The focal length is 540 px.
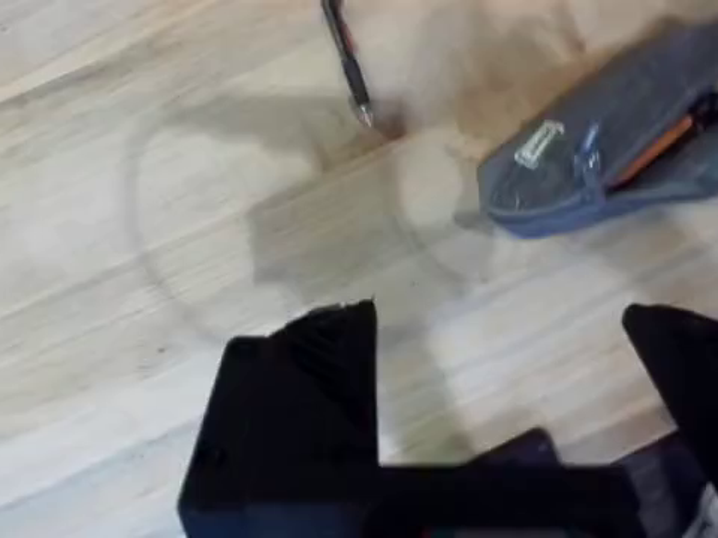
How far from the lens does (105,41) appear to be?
1.304ft

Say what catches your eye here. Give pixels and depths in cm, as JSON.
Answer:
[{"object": "bag", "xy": [637, 136], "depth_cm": 37.5}, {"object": "pen", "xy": [349, 67], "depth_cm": 41.3}]

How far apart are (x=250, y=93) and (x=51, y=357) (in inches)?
10.09

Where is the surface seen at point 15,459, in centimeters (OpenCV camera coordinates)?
(-27.3, 15.2, 44.2)

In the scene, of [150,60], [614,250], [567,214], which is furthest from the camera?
[614,250]

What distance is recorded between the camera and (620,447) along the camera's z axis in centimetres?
51.1

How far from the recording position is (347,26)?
41.5 centimetres

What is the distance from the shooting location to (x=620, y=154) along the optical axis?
14.56 inches

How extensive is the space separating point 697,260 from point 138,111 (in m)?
0.490

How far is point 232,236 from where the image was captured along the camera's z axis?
0.432 metres

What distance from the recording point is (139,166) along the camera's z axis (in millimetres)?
415

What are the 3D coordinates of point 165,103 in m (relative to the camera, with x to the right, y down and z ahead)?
(-0.143, -0.122, 0.409)

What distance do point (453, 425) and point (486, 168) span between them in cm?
22.8

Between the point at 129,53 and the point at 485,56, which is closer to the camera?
the point at 129,53

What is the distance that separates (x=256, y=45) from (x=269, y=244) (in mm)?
149

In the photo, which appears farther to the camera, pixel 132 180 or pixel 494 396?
pixel 494 396

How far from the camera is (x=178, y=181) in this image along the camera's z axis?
1.379ft

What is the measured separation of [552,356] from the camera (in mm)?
485
